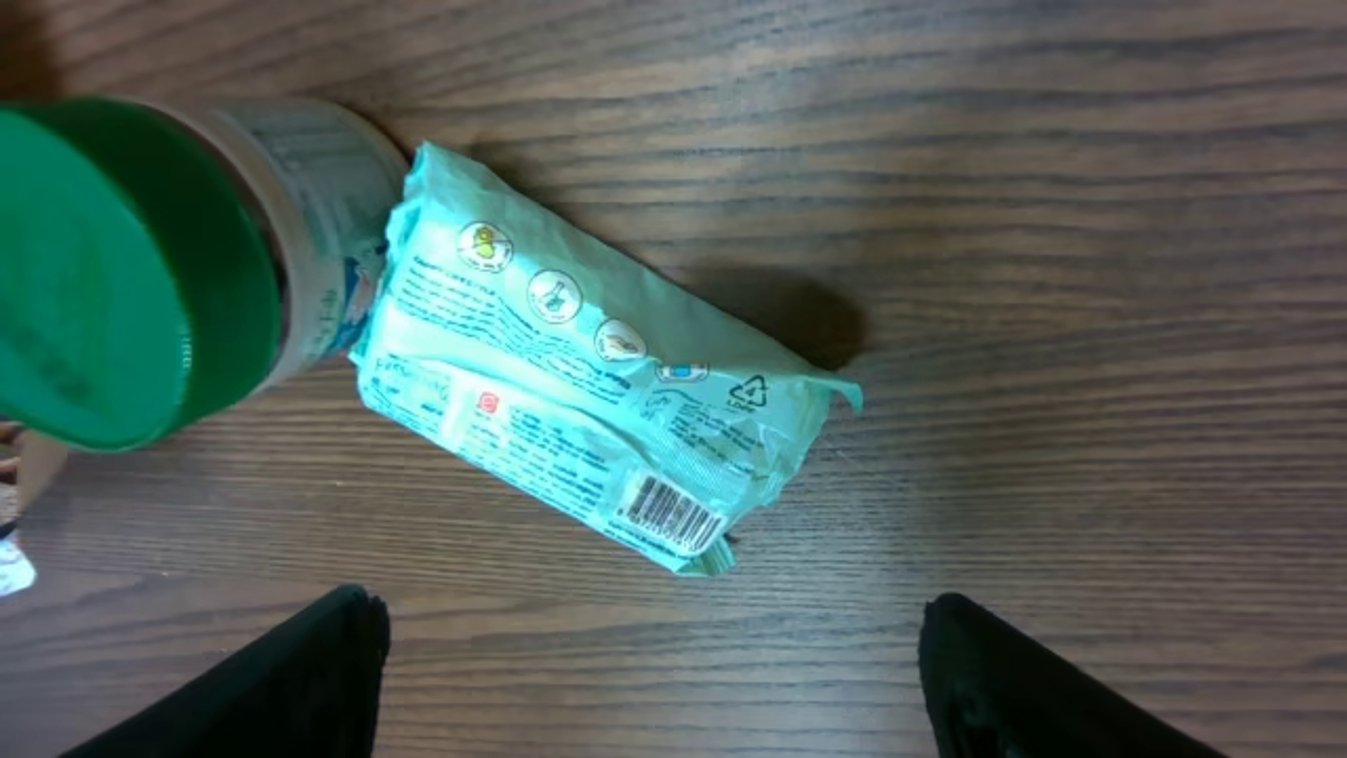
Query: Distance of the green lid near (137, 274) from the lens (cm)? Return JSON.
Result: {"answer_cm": 11.6}
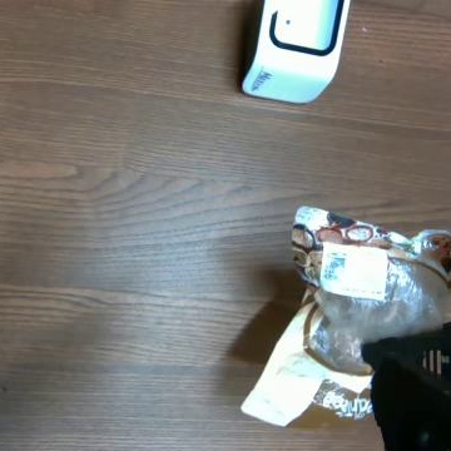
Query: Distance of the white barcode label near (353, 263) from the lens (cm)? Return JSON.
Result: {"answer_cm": 31.1}
